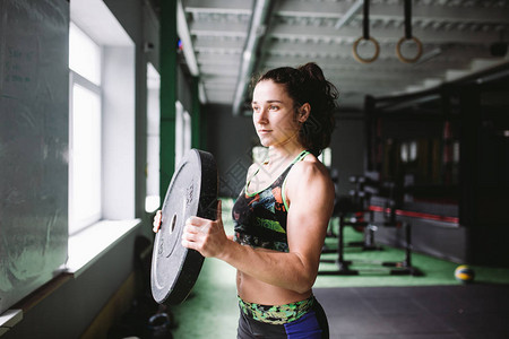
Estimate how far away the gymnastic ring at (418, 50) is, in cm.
398.6
